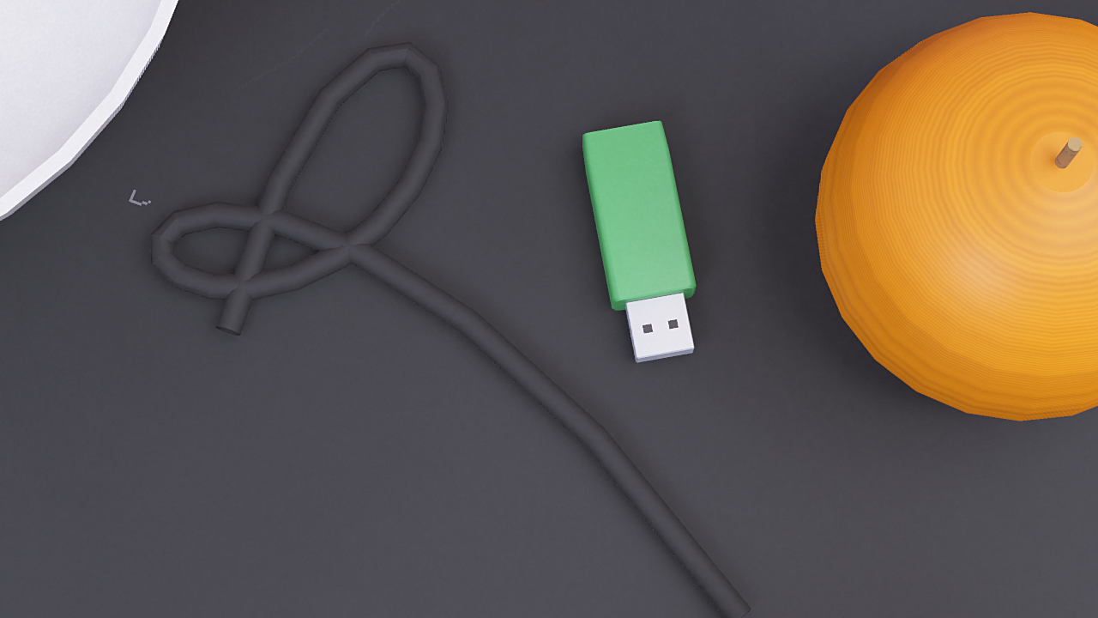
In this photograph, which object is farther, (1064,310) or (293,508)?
(293,508)

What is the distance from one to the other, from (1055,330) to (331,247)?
15.0cm

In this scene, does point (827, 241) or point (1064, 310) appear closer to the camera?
point (1064, 310)

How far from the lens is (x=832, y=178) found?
40.1 centimetres

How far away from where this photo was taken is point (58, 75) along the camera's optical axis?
441 millimetres

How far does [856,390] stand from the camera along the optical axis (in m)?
0.44

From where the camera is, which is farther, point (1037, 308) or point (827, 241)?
point (827, 241)

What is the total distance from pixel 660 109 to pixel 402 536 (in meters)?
0.10

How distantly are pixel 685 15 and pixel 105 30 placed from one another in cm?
12.2

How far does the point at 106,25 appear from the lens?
43.8 cm

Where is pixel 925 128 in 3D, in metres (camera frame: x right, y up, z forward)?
(0.067, 0.032, 0.382)

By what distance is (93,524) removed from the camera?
432mm

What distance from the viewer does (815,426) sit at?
43.6cm

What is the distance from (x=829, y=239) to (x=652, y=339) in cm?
4.9

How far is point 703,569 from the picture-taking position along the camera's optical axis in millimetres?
424

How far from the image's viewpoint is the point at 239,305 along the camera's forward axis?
437 mm

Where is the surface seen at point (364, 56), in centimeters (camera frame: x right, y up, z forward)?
(-3.9, 5.3, 45.0)
